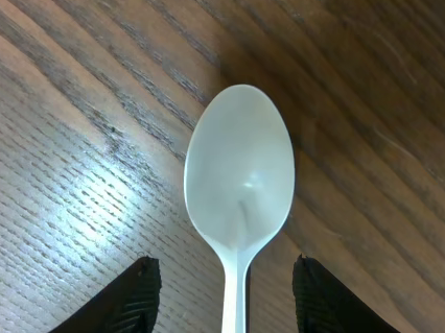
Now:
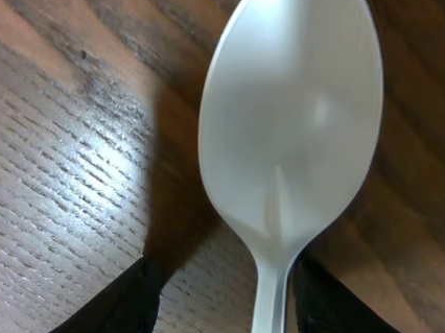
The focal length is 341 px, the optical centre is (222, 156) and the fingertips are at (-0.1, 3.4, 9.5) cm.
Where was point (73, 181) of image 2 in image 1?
[101, 210]
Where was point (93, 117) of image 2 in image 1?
[117, 168]
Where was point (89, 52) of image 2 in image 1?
[116, 128]
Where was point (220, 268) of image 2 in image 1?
[200, 271]
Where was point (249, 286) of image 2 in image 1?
[220, 285]
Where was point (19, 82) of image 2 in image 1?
[71, 146]
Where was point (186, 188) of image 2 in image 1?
[178, 216]
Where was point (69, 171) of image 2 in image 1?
[99, 203]
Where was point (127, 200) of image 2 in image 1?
[137, 223]
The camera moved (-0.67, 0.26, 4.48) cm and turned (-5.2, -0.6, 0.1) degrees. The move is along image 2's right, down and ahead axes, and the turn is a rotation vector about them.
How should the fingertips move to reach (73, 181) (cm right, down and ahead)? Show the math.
Same point in image 1: (101, 210)
Lens distortion: small
With the camera's turn undone = (101, 210) rotated by (5.2, 0.6, -0.1) degrees = (106, 179)
Disparity in x = 106 − 73 = 33 px
Pixels from centre = 106 − 222 = -116 px
Depth = (focal length × move right − pixels from centre × move ahead) ÷ disparity = (341 × (-0.67) − (-116) × 4.48) ÷ 33 = (-228.47 − (-519.68)) ÷ 33 = 291.21 ÷ 33 = 8.8 cm
Right of the camera = (x − centre x) × depth ÷ focal length = (73 − 222) × 8.8 ÷ 341 = -3.8 cm
Down from the camera = (y − centre y) × depth ÷ focal length = (181 − 156) × 8.8 ÷ 341 = 0.6 cm
From the fingertips = (right, down, depth) − fingertips = (-3.8, 0.6, 8.8) − (-0.1, 3.4, 9.5) = (-3.7, -2.8, -0.7) cm
Would closing now pinch that exact spot? no
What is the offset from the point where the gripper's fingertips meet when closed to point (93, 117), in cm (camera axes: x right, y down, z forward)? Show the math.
Same point in image 1: (117, 168)
Lens distortion: small
With the camera's turn undone = (117, 168) rotated by (5.2, 0.6, -0.1) degrees = (121, 137)
Disparity in x = 121 − 93 = 28 px
Pixels from centre = 121 − 222 = -101 px
Depth = (focal length × move right − pixels from centre × move ahead) ÷ disparity = (341 × (-0.67) − (-101) × 4.48) ÷ 28 = (-228.47 − (-452.48)) ÷ 28 = 224.01 ÷ 28 = 8.0 cm
Right of the camera = (x − centre x) × depth ÷ focal length = (93 − 222) × 8.0 ÷ 341 = -3.0 cm
Down from the camera = (y − centre y) × depth ÷ focal length = (117 − 156) × 8.0 ÷ 341 = -0.9 cm
From the fingertips = (right, down, depth) − fingertips = (-3.0, -0.9, 8.0) − (-0.1, 3.4, 9.5) = (-2.9, -4.3, -1.5) cm
Would closing now pinch that exact spot? no
